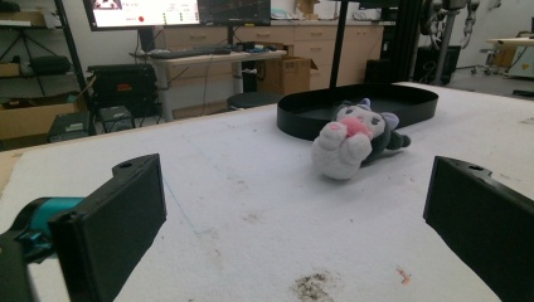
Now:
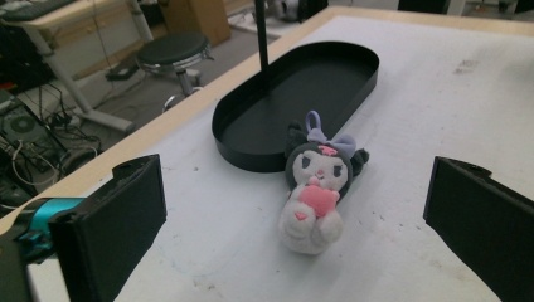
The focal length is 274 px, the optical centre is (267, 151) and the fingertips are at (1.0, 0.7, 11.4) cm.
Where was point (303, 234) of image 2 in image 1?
[333, 142]
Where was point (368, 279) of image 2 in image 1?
[385, 206]
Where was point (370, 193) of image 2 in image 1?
[405, 166]
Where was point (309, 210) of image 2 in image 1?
[342, 126]
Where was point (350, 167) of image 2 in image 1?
[388, 128]
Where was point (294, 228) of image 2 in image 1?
[326, 135]
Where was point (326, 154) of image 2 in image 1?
[368, 111]
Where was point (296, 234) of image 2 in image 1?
[327, 142]
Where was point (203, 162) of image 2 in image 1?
[262, 128]
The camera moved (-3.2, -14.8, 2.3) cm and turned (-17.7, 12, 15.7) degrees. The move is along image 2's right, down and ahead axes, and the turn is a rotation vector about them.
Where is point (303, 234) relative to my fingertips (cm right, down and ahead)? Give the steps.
Same point in image 1: (333, 142)
Lens distortion: small
With the camera's turn undone = (333, 142) rotated by (17.7, -12, -15.7) degrees = (260, 45)
Shift in y = 45 − 234 = -189 px
Pixels from centre = 45 − 151 = -106 px
Depth = (focal length × move down − pixels from centre × move ahead) / shift = (274 × (-14.8) − (-106) × 2.3) / (-189) = (-4055.2 − (-243.8)) / (-189) = -3811.4 / (-189) = 20.2 cm
Right of the camera = (x − centre x) × depth / focal length = (303 − 267) × 20.2 / 274 = 2.7 cm
Down from the camera = (y − centre y) × depth / focal length = (234 − 151) × 20.2 / 274 = 6.1 cm
From the fingertips = (right, down, depth) − fingertips = (2.7, 6.1, 20.2) − (1.0, 0.7, 11.4) = (1.7, 5.4, 8.8) cm
Between the fingers? no
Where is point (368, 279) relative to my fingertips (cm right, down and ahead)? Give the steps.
Same point in image 1: (385, 206)
Lens distortion: small
With the camera's turn undone = (385, 206) rotated by (17.7, -12, -15.7) degrees = (321, 96)
Shift in y = 96 − 279 = -183 px
Pixels from centre = 96 − 151 = -55 px
Depth = (focal length × move down − pixels from centre × move ahead) / shift = (274 × (-14.8) − (-55) × 2.3) / (-183) = (-4055.2 − (-126.5)) / (-183) = -3928.7 / (-183) = 21.5 cm
Right of the camera ≈ 8.0 cm
Down from the camera ≈ 10.2 cm
From the fingertips = (right, down, depth) − fingertips = (8.0, 10.2, 21.5) − (1.0, 0.7, 11.4) = (7.0, 9.5, 10.1) cm
Between the fingers? no
